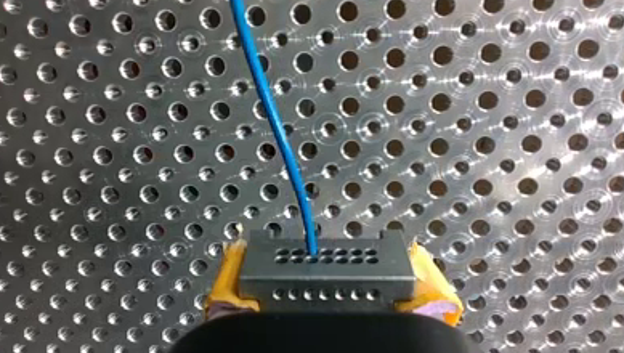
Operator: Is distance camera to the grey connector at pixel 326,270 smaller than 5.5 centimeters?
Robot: Nope.
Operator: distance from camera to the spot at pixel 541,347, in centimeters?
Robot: 24
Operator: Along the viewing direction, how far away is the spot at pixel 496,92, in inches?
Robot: 8
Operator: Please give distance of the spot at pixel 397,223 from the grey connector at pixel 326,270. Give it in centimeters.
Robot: 13
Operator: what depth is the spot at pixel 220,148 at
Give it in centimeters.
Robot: 23
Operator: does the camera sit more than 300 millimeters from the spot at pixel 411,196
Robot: Nope.
